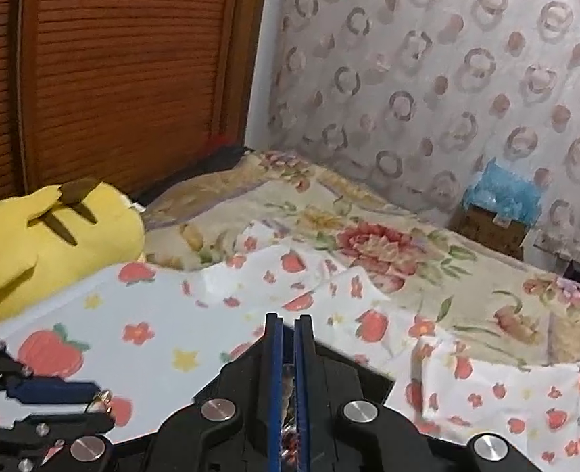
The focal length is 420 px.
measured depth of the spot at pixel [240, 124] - 235.9 centimetres
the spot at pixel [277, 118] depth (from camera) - 240.1 centimetres
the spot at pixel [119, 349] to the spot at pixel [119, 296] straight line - 9.0 centimetres
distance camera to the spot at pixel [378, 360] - 80.7 centimetres
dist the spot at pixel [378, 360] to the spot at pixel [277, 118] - 187.2 centimetres
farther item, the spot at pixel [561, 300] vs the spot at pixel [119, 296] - the spot at pixel [561, 300]
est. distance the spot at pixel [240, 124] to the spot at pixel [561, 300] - 190.3 centimetres
